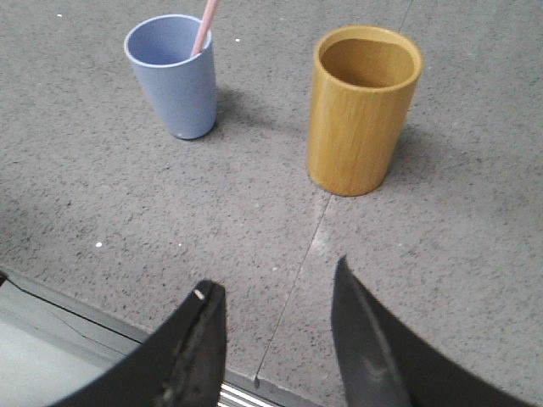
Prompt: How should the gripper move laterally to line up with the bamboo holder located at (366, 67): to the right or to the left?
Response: right

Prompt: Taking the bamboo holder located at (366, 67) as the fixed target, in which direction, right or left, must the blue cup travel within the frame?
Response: right

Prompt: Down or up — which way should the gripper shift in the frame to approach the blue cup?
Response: up

